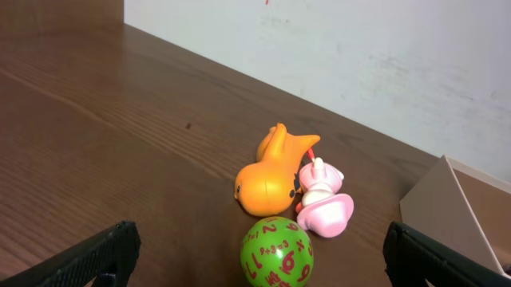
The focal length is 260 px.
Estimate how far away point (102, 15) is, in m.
0.603
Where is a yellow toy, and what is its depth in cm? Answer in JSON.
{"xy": [265, 190], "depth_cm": 27.3}
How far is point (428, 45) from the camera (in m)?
0.487
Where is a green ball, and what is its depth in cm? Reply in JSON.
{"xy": [277, 258], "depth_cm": 21.0}
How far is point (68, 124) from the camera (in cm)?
33.5
